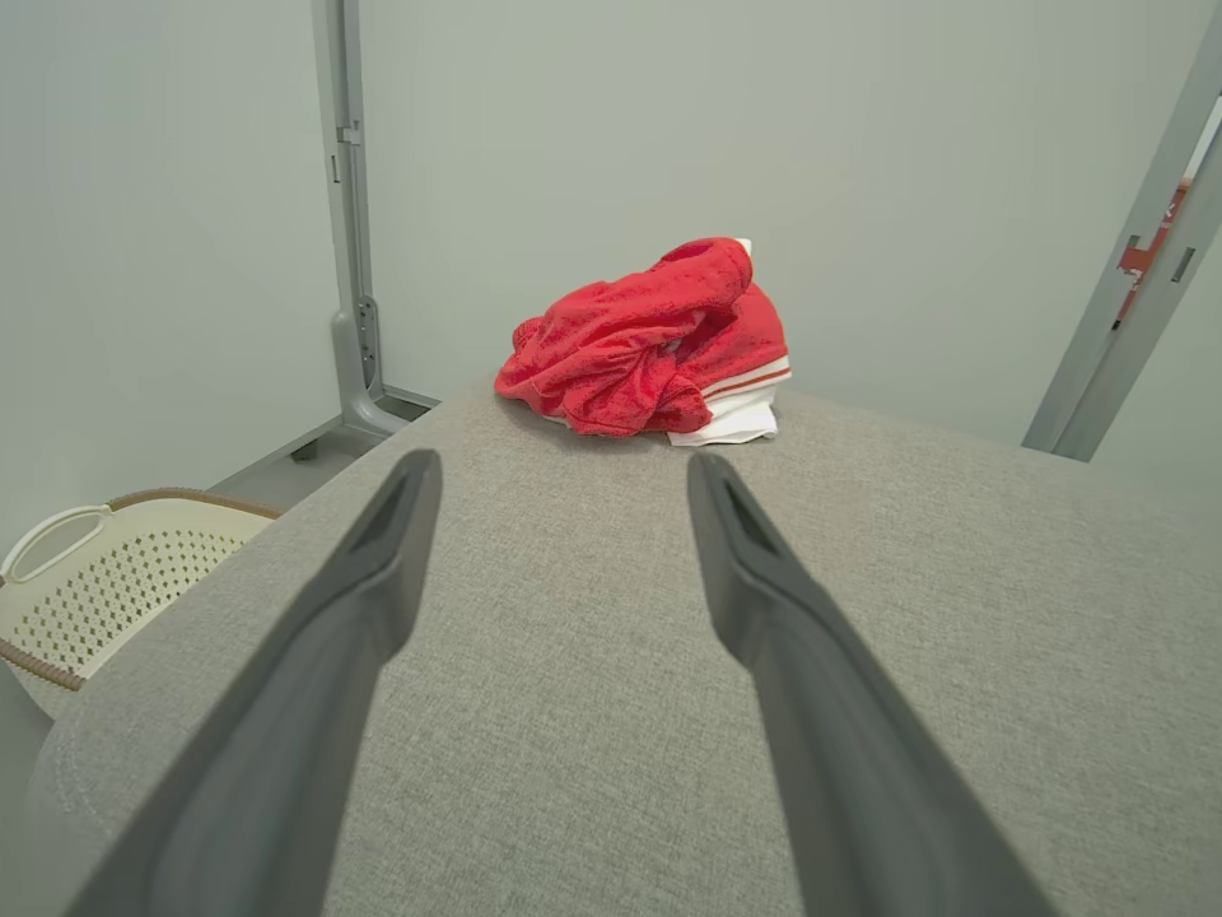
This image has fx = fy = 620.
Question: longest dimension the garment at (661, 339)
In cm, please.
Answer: 18.9 centimetres

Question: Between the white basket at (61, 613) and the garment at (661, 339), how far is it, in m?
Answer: 0.660 metres

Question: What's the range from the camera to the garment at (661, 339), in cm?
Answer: 39.1 centimetres

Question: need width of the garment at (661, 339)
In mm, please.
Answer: 108 millimetres

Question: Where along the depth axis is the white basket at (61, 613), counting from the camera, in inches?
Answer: 24.5 inches

